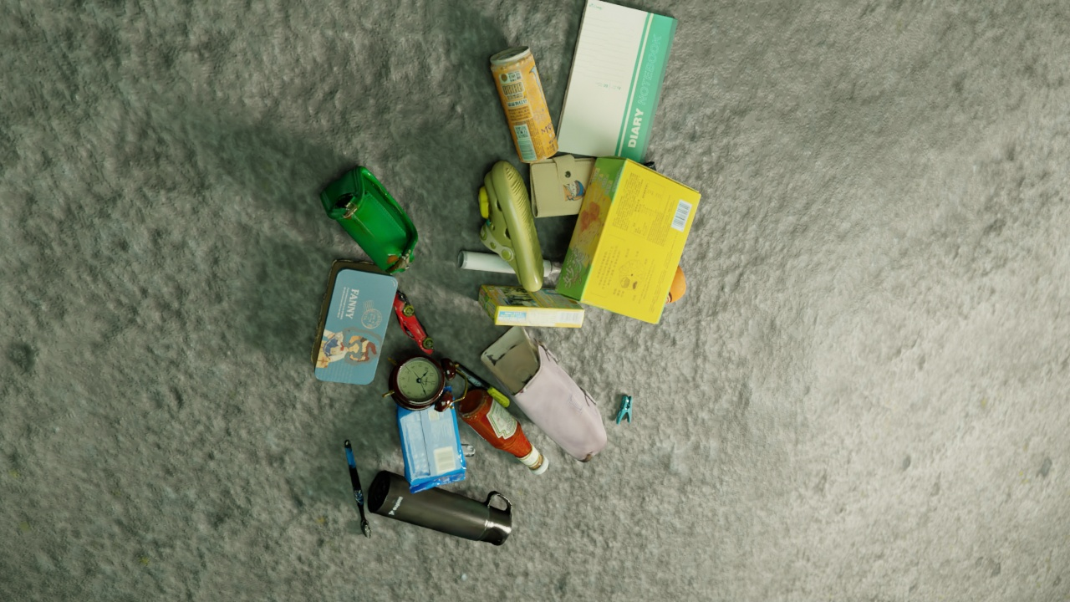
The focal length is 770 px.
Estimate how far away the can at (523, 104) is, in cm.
103.4
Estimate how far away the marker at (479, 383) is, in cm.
121.0
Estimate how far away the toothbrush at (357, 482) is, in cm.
120.7
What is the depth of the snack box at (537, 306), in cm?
114.3
